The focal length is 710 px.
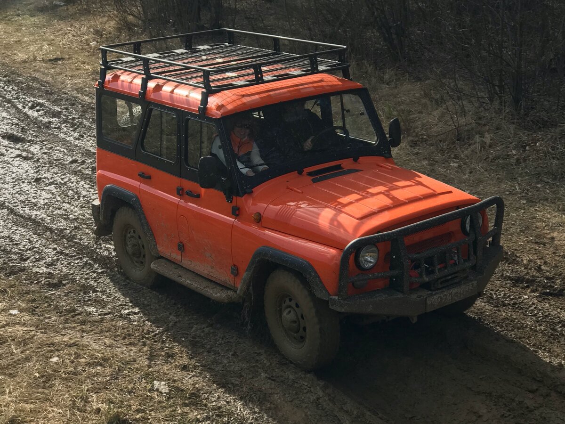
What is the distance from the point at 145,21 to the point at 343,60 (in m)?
10.5

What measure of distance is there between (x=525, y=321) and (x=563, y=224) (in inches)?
79.1

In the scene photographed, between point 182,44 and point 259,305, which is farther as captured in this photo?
point 182,44

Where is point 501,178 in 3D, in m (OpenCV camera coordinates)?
(2.67, -0.41, 8.70)

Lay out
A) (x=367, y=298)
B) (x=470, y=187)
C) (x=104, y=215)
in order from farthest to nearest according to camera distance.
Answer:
(x=470, y=187)
(x=104, y=215)
(x=367, y=298)

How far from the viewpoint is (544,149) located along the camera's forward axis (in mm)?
9094

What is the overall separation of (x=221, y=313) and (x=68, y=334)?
1266mm

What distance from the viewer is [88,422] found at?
4.61 metres

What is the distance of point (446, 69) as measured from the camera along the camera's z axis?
11.5 metres

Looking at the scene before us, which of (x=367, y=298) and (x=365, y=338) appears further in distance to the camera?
(x=365, y=338)

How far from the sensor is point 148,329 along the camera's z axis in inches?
234

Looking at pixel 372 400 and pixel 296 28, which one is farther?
pixel 296 28

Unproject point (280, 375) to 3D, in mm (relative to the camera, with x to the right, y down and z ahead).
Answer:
(-15, 1180, 5164)

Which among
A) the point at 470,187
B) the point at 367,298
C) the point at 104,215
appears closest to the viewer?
the point at 367,298

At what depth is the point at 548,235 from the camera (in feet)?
23.5

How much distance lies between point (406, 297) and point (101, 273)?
3.51 m

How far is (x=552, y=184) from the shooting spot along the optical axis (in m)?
8.36

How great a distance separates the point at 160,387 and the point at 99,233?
2.55 m

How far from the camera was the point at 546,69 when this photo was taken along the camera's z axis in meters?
10.0

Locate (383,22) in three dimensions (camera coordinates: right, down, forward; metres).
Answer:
(1.73, -3.23, 12.20)

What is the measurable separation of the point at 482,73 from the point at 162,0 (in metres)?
7.68

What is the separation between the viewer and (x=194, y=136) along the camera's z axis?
5.71 m

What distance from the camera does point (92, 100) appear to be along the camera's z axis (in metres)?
12.5
